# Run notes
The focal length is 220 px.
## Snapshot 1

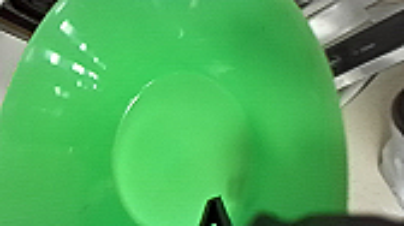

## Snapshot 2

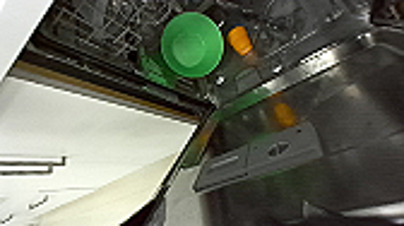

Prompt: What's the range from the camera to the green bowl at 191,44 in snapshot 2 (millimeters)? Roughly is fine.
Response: 752 mm

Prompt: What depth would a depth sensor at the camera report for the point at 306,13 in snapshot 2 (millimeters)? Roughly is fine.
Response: 638 mm

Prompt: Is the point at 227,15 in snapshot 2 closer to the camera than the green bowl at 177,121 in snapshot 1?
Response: nope

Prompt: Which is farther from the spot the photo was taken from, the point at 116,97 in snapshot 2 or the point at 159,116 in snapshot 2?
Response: the point at 159,116 in snapshot 2

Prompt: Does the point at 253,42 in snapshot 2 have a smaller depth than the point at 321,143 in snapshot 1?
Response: nope

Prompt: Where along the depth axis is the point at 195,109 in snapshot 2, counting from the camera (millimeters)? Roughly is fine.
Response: 812 mm

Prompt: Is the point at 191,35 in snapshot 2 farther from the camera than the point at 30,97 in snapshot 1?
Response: yep

